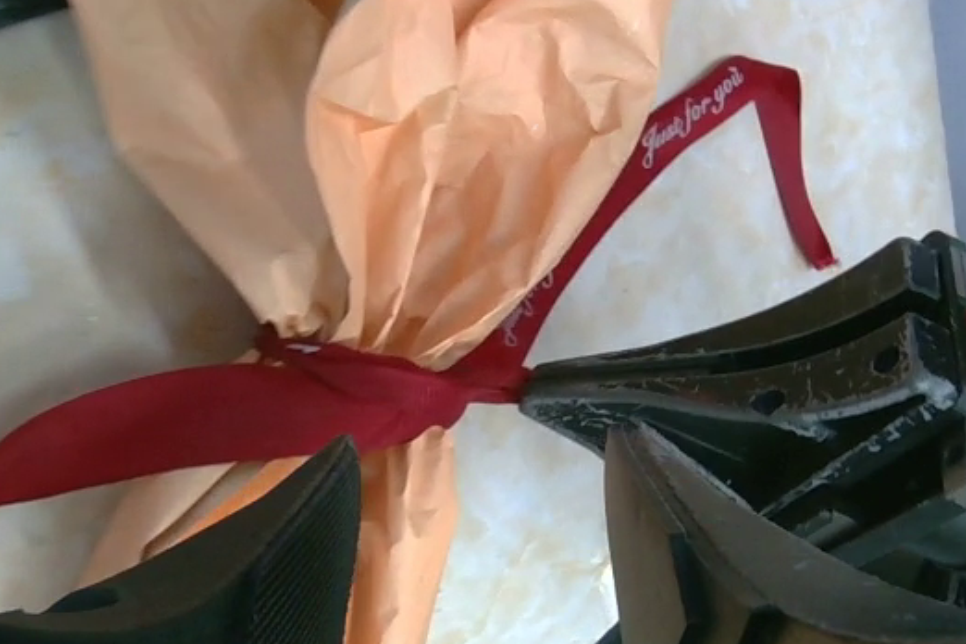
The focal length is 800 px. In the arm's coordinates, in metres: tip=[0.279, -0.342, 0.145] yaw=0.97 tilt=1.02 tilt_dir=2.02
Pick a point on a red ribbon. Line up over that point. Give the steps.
Red ribbon: pixel (226, 411)
Where the gripper would land: (322, 415)
Offset right in the picture: about -0.021 m
Offset up in the picture: about 0.002 m
Picture right, in the arm's axes = (cos(yaw), sin(yaw)) = (cos(0.97), sin(0.97)) = (0.565, 0.825)
Picture up, in the arm's axes = (-sin(yaw), cos(yaw)) = (-0.825, 0.565)
Move = offset right * picture right + offset up * picture up = -0.021 * (0.565, 0.825) + 0.002 * (-0.825, 0.565) = (-0.014, -0.016) m
Target = tip + move = (0.279, -0.342) + (-0.014, -0.016) = (0.265, -0.358) m
Distance to move = sqrt((-0.014)^2 + (-0.016)^2) = 0.021 m
Already lined up (within 0.02 m)? 0.021 >= 0.02, so no
